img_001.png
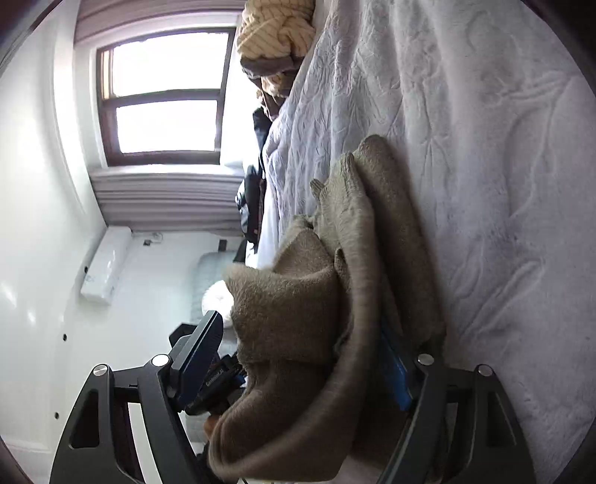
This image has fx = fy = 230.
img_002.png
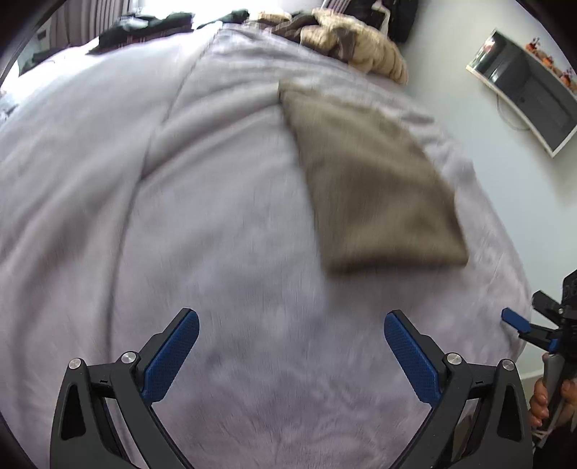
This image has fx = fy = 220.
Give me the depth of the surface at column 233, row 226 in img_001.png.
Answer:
2.54 meters
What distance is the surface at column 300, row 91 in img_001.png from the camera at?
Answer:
0.28 meters
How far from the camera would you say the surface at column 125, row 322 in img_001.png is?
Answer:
1.59 meters
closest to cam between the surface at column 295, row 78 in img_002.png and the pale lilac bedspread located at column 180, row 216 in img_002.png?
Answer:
the pale lilac bedspread located at column 180, row 216 in img_002.png
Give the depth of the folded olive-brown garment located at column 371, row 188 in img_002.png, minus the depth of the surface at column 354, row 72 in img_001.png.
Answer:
0.06 meters
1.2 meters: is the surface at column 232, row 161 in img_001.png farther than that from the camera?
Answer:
yes
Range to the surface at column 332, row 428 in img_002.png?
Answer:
0.11 meters
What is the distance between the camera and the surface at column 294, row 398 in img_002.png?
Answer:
0.12 meters
